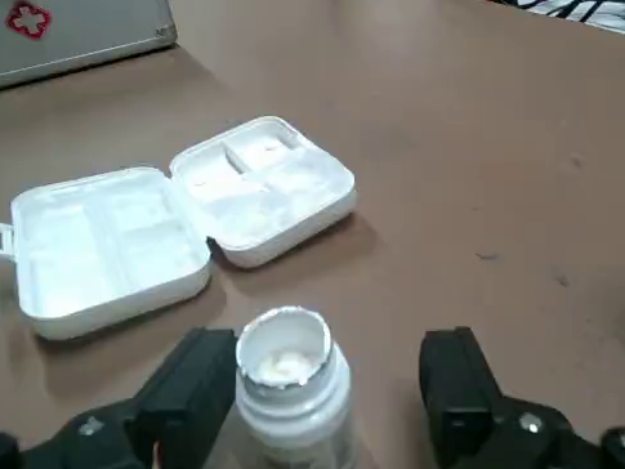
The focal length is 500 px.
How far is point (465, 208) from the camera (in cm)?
26.7
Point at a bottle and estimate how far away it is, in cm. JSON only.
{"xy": [284, 389], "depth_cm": 12.8}
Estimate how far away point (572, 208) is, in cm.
26.1
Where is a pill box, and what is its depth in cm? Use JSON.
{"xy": [166, 213], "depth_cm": 25.6}
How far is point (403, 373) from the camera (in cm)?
18.6
